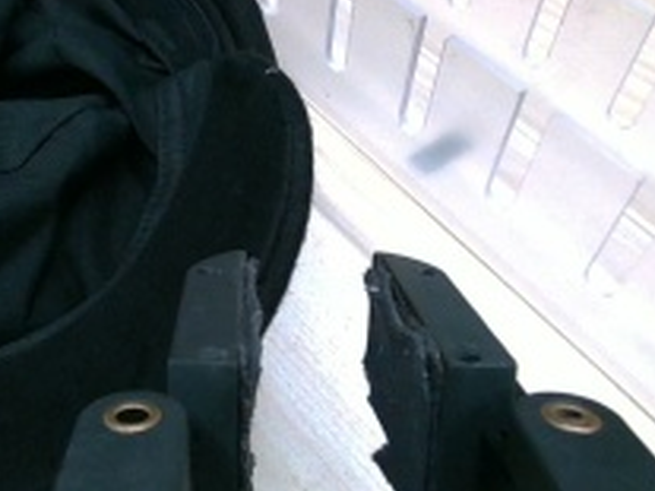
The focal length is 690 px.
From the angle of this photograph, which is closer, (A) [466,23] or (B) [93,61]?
(B) [93,61]

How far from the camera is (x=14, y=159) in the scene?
0.607 ft

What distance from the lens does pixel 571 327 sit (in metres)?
0.225

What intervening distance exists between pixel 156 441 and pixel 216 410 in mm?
11

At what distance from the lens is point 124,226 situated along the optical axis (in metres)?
0.205

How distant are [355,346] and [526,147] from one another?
0.253 feet

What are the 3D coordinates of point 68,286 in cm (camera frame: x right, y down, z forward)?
(-7.4, 1.2, 18.9)

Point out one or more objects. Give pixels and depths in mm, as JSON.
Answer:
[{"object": "rack", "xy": [609, 156], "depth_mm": 185}]

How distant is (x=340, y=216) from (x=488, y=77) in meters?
0.071

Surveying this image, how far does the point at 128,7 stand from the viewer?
24.2 centimetres

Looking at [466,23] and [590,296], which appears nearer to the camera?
[590,296]

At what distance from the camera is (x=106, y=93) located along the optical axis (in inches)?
8.51

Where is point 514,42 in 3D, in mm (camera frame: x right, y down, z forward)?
(68, -75, 267)

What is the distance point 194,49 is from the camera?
9.09 inches

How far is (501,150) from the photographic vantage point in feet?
0.694

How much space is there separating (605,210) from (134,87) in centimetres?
14.4

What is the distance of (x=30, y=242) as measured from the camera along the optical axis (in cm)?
18.1

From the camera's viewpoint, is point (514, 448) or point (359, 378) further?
point (359, 378)
